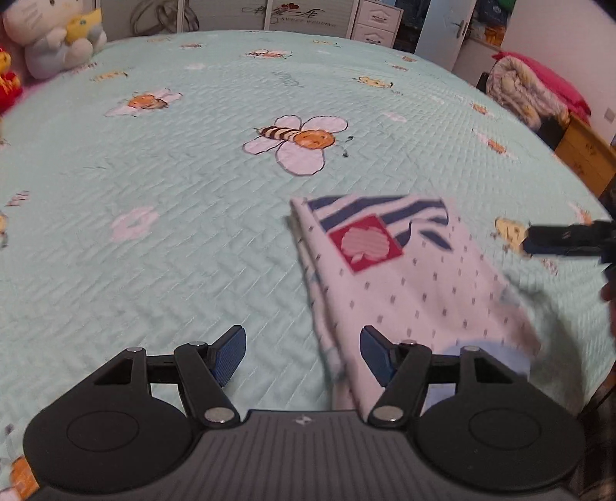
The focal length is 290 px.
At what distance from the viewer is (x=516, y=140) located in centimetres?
67.9

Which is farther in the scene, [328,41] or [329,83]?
[328,41]

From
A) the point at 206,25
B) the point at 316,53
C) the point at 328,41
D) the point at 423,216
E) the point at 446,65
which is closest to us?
the point at 423,216

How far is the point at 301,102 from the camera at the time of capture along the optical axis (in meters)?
0.471

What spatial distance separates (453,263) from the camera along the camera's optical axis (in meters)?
0.241

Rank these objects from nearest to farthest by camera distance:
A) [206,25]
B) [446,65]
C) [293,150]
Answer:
1. [293,150]
2. [206,25]
3. [446,65]

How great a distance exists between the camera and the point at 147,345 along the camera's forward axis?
0.177m

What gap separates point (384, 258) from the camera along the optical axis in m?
0.234

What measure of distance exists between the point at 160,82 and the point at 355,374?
26.12 inches

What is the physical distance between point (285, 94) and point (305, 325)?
0.466 m

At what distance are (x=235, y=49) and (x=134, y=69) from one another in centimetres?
34.3

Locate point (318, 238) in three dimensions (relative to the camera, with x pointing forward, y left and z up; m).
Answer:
(0.239, -0.013, 0.019)

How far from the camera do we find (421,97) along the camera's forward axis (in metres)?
0.669

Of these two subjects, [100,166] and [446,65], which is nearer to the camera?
[100,166]

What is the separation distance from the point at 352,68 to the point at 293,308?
0.814 m

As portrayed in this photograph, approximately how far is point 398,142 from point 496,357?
0.368m

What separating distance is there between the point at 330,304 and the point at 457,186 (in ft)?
1.015

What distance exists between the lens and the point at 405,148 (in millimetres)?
420

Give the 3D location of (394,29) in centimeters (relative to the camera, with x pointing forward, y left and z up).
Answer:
(179.8, -80.4, 203.4)

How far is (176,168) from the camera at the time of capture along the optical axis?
0.301m

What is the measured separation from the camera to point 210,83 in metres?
0.491

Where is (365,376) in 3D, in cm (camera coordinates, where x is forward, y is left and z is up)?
(16.9, -4.0, -7.3)

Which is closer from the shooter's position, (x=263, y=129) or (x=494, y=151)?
(x=263, y=129)
